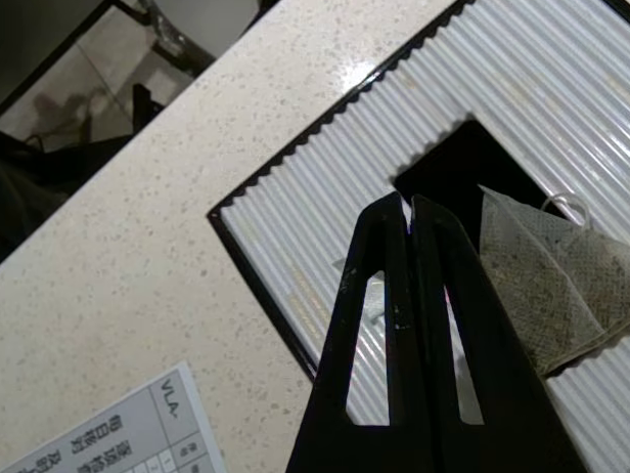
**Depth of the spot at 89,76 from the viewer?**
167 cm

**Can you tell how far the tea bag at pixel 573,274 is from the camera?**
16 cm

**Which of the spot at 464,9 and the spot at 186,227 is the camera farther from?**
the spot at 186,227

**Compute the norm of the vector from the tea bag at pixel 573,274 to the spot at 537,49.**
7 cm

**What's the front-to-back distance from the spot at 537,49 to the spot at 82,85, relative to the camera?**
149 cm

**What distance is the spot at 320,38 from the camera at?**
40 cm

